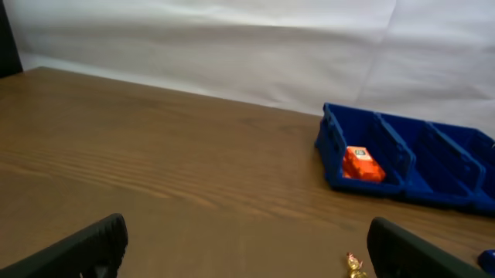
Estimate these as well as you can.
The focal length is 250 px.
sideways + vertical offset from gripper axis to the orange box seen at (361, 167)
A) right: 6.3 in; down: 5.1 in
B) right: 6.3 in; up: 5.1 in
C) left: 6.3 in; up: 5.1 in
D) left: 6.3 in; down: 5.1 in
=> A) right: 6.3 in; down: 5.1 in
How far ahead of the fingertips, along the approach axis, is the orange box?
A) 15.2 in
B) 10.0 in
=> B) 10.0 in
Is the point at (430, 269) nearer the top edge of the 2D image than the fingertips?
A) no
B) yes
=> A) no
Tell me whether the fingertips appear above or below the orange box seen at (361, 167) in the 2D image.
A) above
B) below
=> B) below
